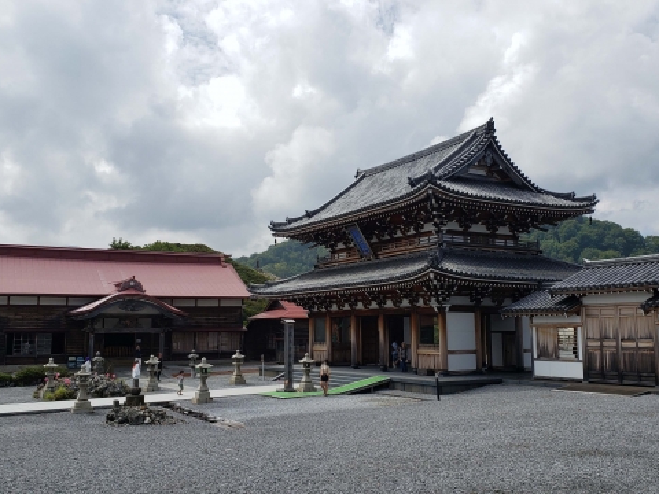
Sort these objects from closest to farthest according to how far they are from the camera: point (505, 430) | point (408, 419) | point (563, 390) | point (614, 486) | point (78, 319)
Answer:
point (614, 486), point (505, 430), point (408, 419), point (563, 390), point (78, 319)

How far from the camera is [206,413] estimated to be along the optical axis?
62.3 feet

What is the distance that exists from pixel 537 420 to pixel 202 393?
459 inches

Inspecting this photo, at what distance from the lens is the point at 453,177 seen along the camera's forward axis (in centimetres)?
2759

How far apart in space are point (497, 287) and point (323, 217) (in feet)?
37.2

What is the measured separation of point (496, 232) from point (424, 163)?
573 cm

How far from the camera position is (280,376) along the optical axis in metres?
31.6

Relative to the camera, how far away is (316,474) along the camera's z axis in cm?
1006

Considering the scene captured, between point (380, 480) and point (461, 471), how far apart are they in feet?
4.39

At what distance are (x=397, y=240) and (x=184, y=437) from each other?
16.4 meters

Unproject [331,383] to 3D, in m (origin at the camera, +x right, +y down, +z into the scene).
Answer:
(0.10, 5.76, 27.04)

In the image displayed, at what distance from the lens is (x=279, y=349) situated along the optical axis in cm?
4352

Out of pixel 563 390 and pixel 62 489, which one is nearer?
pixel 62 489

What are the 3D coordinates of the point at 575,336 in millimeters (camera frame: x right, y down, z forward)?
(8573, 3130, 21819)

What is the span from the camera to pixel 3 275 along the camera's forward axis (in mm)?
39771

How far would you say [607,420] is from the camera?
1395 centimetres

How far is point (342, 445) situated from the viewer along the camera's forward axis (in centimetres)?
1262

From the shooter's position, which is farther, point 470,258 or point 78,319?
point 78,319

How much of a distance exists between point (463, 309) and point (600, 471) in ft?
51.8

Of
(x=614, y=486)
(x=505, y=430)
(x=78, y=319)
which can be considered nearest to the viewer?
(x=614, y=486)

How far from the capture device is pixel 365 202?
3162cm

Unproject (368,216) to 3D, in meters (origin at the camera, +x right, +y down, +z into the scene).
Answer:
(1.77, -1.39, 28.71)

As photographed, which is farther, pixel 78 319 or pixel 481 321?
pixel 78 319
